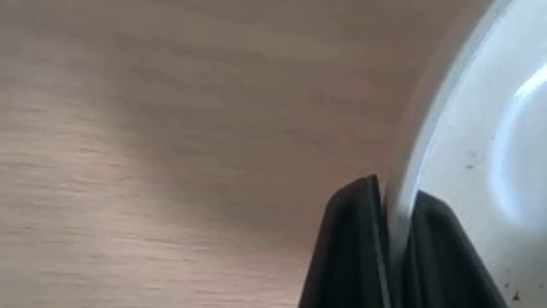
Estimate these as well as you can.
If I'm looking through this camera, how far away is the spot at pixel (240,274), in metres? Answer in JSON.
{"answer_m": 0.161}

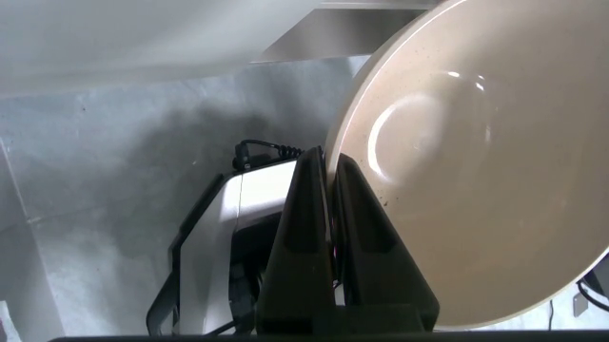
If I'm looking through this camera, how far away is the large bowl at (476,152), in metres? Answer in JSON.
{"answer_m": 0.166}

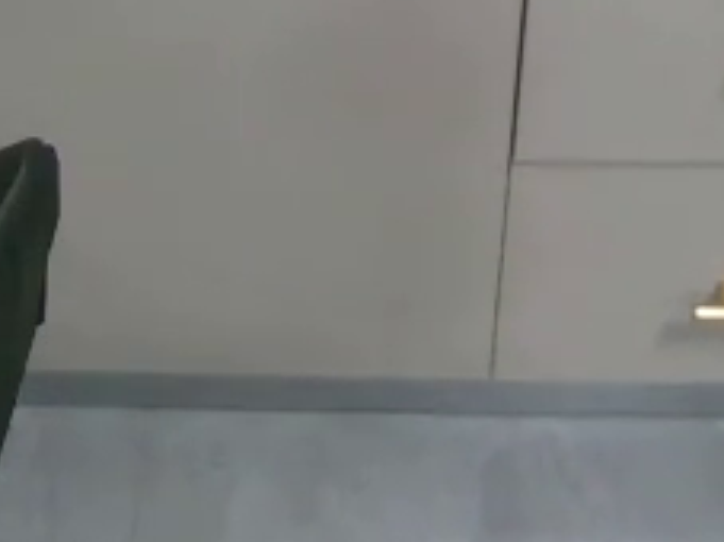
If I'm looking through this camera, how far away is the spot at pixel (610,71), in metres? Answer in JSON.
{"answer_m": 0.563}

